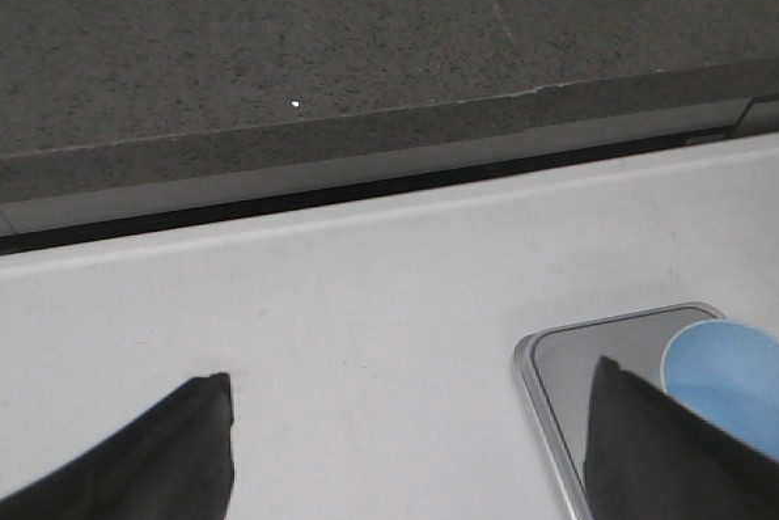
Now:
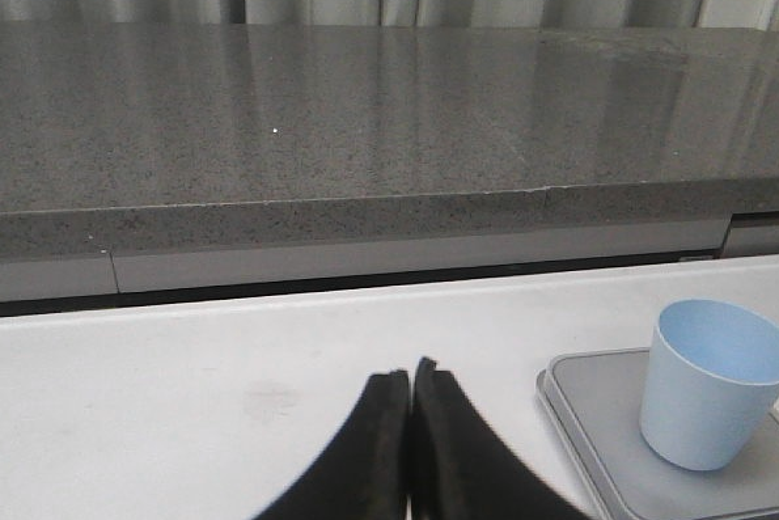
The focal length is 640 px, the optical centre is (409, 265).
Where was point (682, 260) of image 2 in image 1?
[689, 142]
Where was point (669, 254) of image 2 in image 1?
[676, 136]
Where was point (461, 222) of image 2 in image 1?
[429, 136]
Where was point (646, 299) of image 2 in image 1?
[643, 208]
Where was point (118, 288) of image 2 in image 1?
[14, 229]
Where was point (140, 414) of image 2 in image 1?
[63, 416]
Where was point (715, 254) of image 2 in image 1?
[727, 132]
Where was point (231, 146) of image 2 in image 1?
[122, 23]
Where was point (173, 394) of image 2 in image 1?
[98, 385]
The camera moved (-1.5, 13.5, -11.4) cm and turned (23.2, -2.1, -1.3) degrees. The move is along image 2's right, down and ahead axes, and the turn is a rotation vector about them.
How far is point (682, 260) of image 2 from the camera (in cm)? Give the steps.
Match in image 1: (689, 142)
Lens distortion: small
With the camera's turn undone = (689, 142) rotated by (-23.2, 2.1, 1.3) degrees = (720, 412)
Parallax in y = 412 - 260 = 152 px
Pixels from centre = 412 - 265 = 147 px
Depth = (focal length · move down - pixels from centre · move ahead) / parallax = (640 · 13.5 - 147 · (-11.4)) / 152 = (8640 - (-1675.8)) / 152 = 10315.8 / 152 = 67.9 cm
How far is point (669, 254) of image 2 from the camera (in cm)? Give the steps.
Match in image 1: (676, 136)
Lens distortion: small
With the camera's turn undone = (676, 136) rotated by (-23.2, 2.1, 1.3) degrees = (705, 405)
Parallax in y = 405 - 254 = 151 px
Pixels from centre = 405 - 265 = 140 px
Depth = (focal length · move down - pixels from centre · move ahead) / parallax = (640 · 13.5 - 140 · (-11.4)) / 151 = (8640 - (-1596)) / 151 = 10236 / 151 = 67.8 cm
